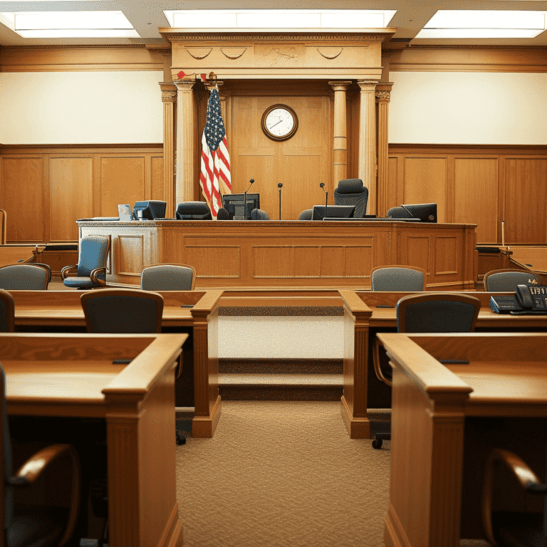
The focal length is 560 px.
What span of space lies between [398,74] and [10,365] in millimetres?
9659

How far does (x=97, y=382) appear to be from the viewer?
175 cm

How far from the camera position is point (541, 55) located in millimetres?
10234

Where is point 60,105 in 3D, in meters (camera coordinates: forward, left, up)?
(10.26, 3.91, 3.10)

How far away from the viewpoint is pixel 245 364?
165 inches

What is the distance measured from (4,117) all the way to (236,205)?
5.95 metres

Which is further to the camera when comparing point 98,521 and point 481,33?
point 481,33

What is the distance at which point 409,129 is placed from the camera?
1034 centimetres

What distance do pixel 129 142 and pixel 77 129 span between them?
3.31ft

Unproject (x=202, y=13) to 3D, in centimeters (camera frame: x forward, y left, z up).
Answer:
(939, 119, 437)

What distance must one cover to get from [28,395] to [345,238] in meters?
5.49

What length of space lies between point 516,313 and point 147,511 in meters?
2.48

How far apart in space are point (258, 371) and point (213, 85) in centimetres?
670

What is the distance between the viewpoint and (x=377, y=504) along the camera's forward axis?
244cm

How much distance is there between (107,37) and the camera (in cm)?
994

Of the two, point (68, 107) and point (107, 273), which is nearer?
point (107, 273)

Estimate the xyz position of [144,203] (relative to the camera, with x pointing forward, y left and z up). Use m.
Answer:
(7.25, 1.68, 0.91)

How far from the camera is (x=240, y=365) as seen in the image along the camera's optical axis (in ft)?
13.7

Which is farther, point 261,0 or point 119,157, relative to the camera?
point 119,157

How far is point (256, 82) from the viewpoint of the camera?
32.8ft

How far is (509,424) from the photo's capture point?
2031 millimetres

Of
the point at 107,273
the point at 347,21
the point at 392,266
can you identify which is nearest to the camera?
the point at 392,266

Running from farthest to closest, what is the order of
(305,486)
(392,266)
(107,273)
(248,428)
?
(107,273), (392,266), (248,428), (305,486)
